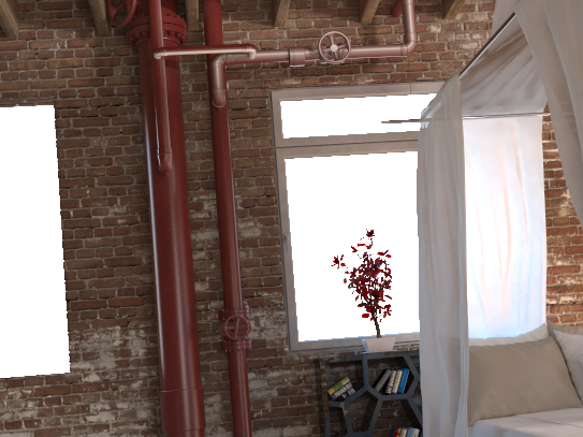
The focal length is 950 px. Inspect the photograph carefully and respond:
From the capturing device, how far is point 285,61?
20.1 ft

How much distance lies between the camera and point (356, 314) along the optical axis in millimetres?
6366

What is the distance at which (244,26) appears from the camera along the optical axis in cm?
650

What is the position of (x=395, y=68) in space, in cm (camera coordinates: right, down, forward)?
(71, -102, 656)

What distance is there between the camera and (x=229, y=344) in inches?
232

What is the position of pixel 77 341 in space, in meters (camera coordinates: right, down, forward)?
(-1.37, 0.80, 6.09)

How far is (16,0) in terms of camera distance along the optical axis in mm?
6384

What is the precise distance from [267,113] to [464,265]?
251 cm

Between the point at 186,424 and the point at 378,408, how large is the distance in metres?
1.21

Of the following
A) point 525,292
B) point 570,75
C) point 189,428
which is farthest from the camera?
point 189,428

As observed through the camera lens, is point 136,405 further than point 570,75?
Yes

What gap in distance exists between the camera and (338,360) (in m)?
5.92

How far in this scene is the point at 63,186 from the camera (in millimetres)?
6229

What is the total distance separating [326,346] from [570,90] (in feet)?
11.3

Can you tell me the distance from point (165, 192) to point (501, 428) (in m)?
2.73

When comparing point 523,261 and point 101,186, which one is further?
point 101,186

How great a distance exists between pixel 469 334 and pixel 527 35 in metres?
1.99

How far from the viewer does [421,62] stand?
259 inches

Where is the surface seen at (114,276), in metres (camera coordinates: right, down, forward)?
(-1.15, 0.38, 6.17)

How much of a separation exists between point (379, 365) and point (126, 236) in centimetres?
188

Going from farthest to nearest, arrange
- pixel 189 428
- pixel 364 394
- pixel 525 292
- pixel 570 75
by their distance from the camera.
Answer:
pixel 364 394 → pixel 189 428 → pixel 525 292 → pixel 570 75

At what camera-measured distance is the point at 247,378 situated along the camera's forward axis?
5.94 m

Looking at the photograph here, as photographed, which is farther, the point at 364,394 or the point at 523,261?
the point at 364,394
